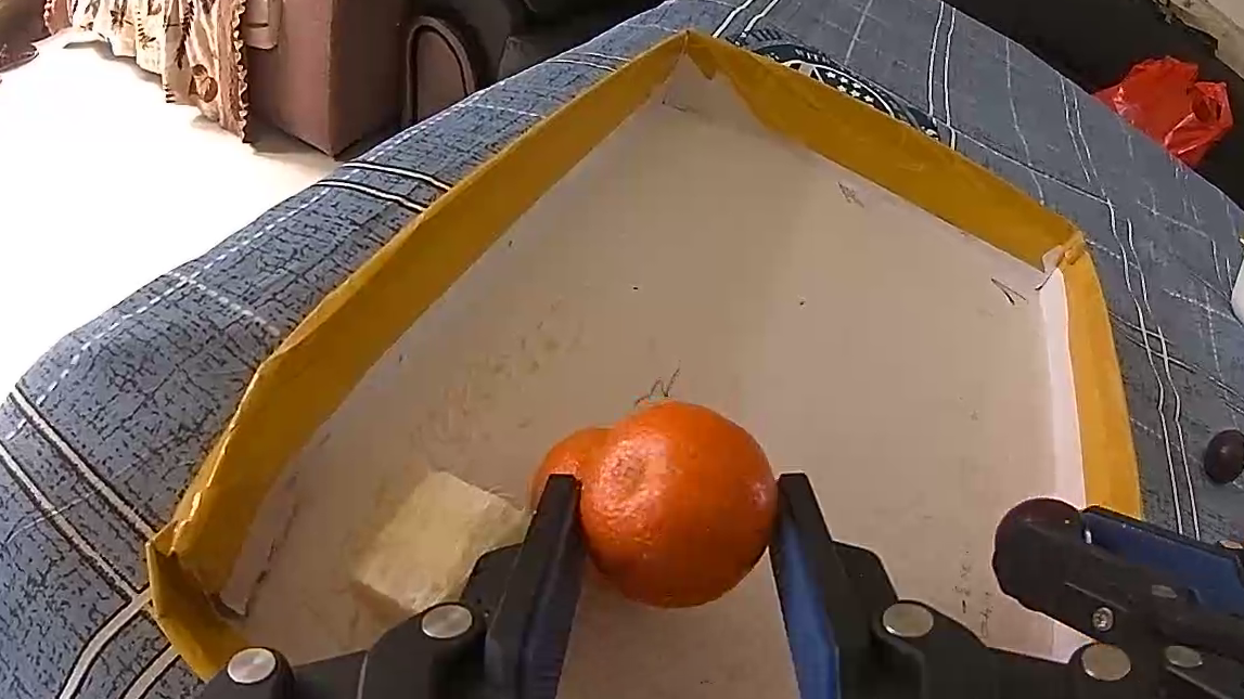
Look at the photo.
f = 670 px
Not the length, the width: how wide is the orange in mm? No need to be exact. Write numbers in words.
Thirty-two millimetres

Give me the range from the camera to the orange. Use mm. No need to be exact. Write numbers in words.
One hundred one millimetres

